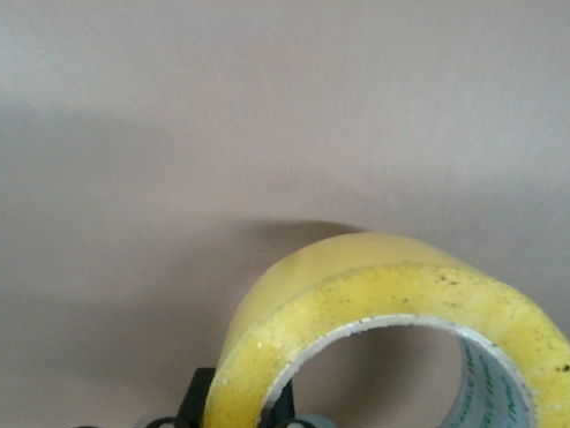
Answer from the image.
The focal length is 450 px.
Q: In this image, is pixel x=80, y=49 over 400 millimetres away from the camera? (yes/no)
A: No
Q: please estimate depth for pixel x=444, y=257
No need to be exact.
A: About 151 millimetres
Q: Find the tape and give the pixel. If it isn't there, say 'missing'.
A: x=405, y=297
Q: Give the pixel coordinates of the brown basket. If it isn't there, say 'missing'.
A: missing
